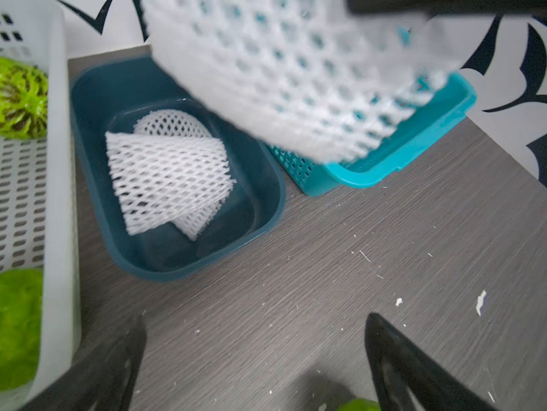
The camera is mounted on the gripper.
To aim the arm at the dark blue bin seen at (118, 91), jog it 163 mm left and 70 mm up.
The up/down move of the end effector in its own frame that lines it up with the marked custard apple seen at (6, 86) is 78 mm up.
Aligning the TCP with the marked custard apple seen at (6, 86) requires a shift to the left.
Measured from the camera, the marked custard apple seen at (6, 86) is 216 mm away.
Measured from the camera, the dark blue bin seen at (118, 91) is 284 mm away.
